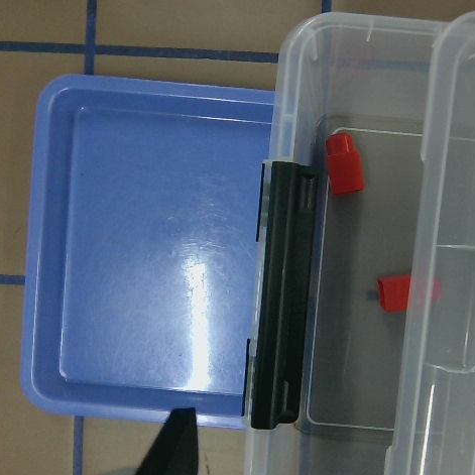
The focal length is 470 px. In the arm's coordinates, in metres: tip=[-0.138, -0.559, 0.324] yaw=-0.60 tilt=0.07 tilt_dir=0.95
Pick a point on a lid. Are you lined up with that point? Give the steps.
Lid: at (140, 269)
Where the gripper would land: (318, 288)
Offset right in the picture ~ -0.182 m
Offset up in the picture ~ 0.021 m
Picture right, in the arm's axes = (cos(yaw), sin(yaw)) = (cos(-0.60), sin(-0.60)) = (0.825, -0.565)
Picture up, in the arm's axes = (-sin(yaw), cos(yaw)) = (0.565, 0.825)
Move = offset right * picture right + offset up * picture up = -0.182 * (0.825, -0.565) + 0.021 * (0.565, 0.825) = (-0.138, 0.120) m
Goal = tip + move = (-0.138, -0.559) + (-0.138, 0.120) = (-0.276, -0.439) m
Distance to move = sqrt((-0.138)**2 + 0.120**2) = 0.183 m
Lined up (within 0.02 m)? 0.183 >= 0.02, so no
